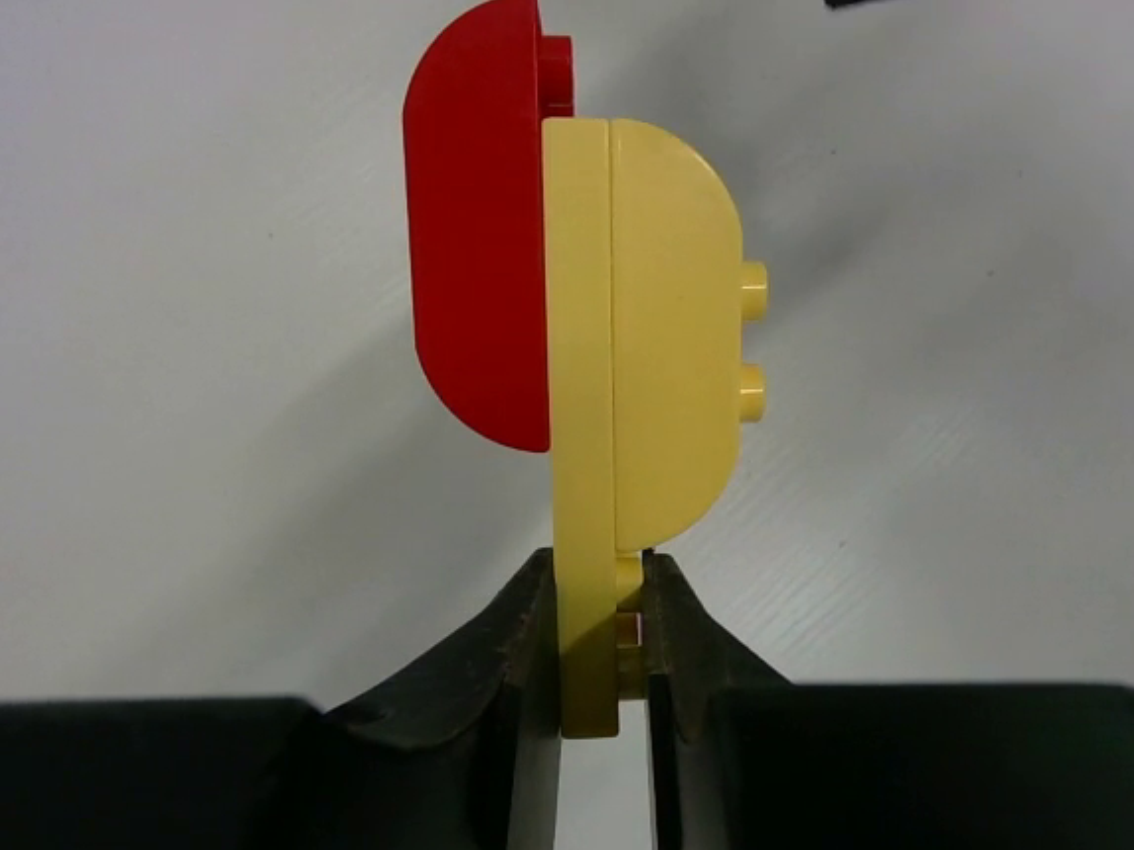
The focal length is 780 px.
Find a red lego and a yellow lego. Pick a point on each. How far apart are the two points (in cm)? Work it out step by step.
Red lego: pixel (477, 234), depth ≈ 11.0 cm
Yellow lego: pixel (652, 352), depth ≈ 11.3 cm
Gap in the image plane ≈ 3.0 cm
Depth gap = 11.3 - 11.0 = 0.3 cm
Straight-line distance = √(gap in the image plane² + depth gap²) = √(3.0² + 0.3²) = 3.0 cm
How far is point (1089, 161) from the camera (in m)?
0.299
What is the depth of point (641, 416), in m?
0.115
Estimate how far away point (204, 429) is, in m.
0.231
